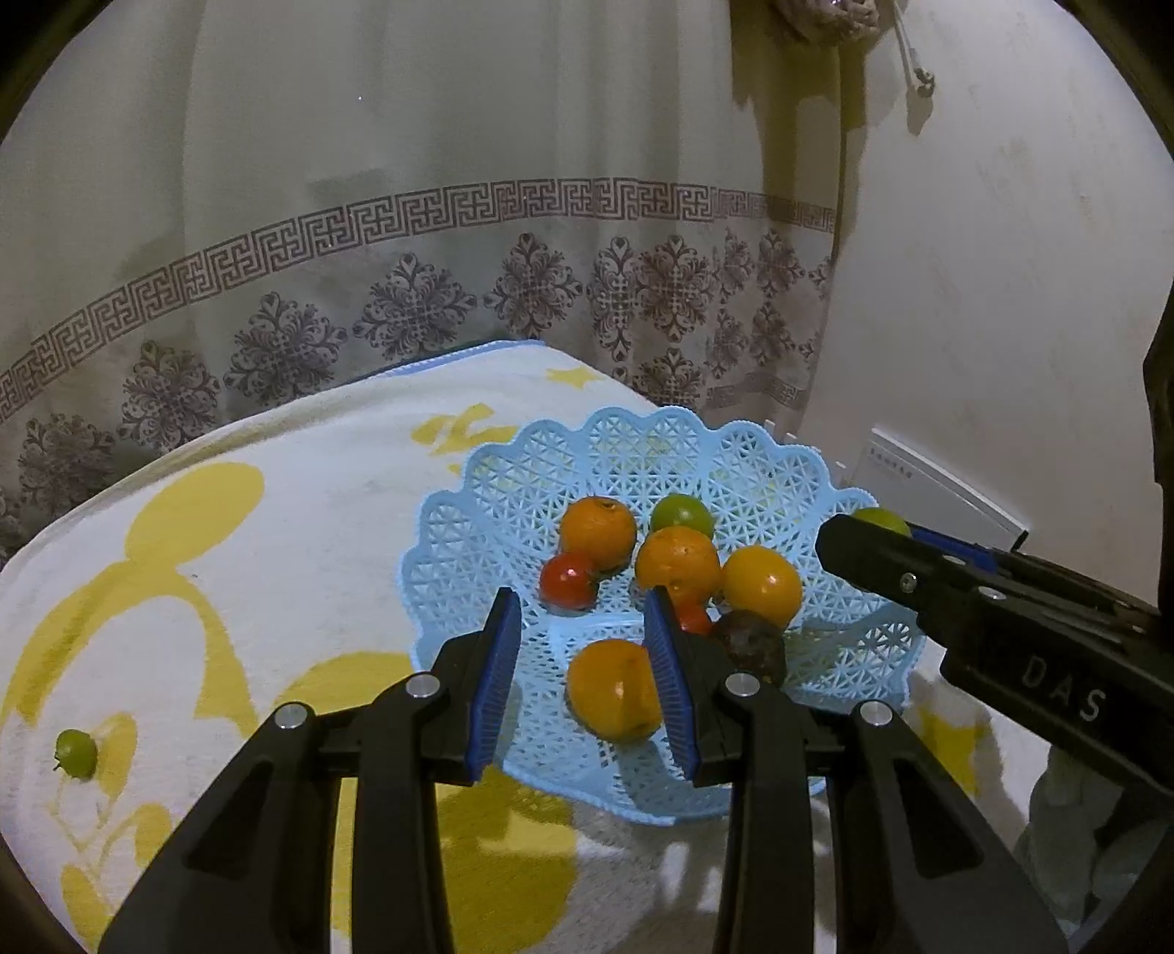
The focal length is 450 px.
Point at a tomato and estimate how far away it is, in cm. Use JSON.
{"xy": [569, 584], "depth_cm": 19.9}
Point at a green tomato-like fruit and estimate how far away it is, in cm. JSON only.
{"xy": [679, 508], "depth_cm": 22.4}
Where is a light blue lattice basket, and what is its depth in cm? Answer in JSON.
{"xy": [853, 647], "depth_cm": 15.7}
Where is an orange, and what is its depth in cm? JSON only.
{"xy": [613, 700], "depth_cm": 14.2}
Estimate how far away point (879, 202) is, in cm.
59.1
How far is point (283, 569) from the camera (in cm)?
22.6
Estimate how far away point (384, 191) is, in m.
0.361
